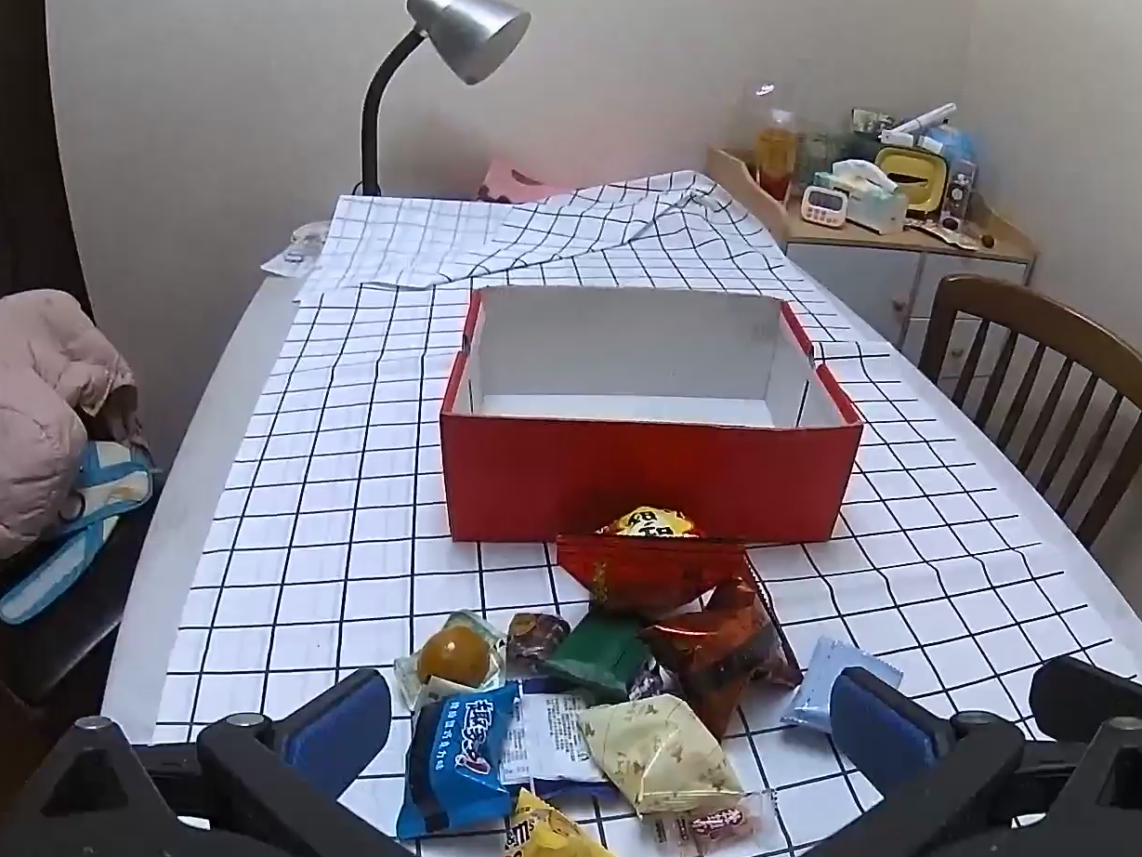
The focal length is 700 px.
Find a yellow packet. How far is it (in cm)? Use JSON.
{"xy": [652, 747], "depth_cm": 33.2}
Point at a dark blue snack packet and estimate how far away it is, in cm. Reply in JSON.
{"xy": [451, 789], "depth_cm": 31.0}
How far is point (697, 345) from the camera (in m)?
0.635
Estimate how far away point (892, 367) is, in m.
0.757
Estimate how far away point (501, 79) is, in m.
1.069
